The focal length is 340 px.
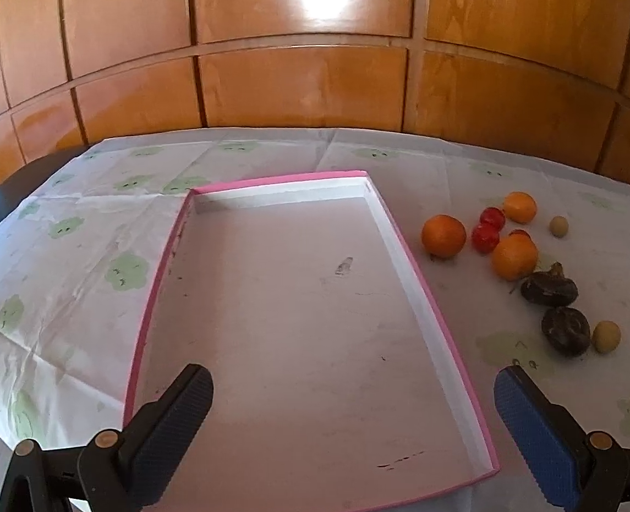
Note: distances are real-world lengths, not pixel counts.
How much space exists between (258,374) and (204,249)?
14.0 centimetres

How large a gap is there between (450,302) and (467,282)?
30mm

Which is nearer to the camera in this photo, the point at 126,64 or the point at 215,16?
the point at 215,16

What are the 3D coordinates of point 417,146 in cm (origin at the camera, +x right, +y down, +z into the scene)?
(15.0, -16.7, 47.2)

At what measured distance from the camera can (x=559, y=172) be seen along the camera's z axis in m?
0.43

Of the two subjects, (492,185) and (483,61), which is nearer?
(492,185)

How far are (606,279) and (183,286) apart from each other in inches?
16.00

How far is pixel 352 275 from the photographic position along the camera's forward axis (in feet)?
0.87

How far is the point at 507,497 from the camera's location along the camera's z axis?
0.419 ft

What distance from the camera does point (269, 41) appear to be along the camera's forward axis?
48.1 cm

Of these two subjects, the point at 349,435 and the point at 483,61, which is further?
the point at 483,61

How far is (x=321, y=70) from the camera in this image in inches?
19.48

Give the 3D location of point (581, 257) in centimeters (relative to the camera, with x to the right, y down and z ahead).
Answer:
(28.3, -0.1, 28.0)

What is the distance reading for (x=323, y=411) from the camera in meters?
0.18

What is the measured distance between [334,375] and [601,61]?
622 mm

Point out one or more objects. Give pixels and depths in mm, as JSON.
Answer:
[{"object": "fruits", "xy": [515, 258], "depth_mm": 241}, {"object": "bare pink tray", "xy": [438, 324], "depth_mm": 189}]

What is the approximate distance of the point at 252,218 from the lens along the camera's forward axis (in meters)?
0.33

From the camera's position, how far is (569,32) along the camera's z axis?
0.33 meters
